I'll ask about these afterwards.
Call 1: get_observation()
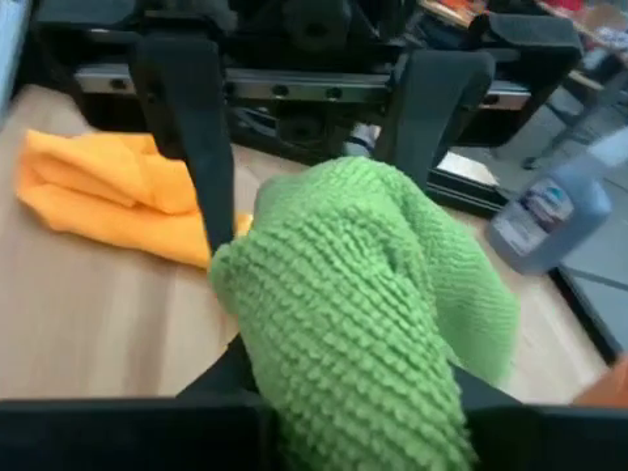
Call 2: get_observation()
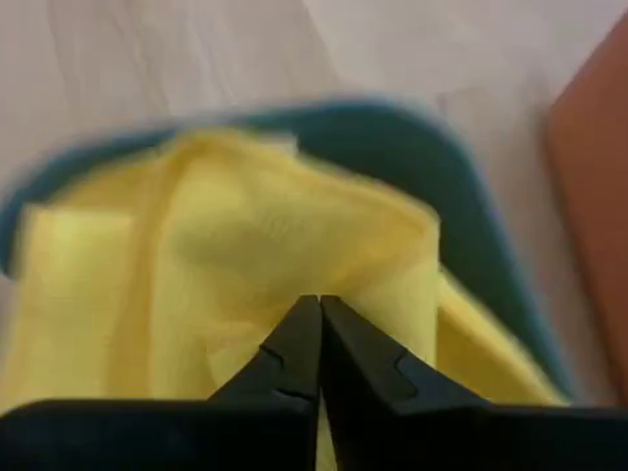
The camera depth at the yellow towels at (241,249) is 11.6 centimetres.
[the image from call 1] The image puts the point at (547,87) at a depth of 15.3 centimetres.
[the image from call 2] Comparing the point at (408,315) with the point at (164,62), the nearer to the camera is the point at (408,315).
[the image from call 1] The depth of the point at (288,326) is 6.5 centimetres.
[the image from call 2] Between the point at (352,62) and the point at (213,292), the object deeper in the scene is the point at (352,62).
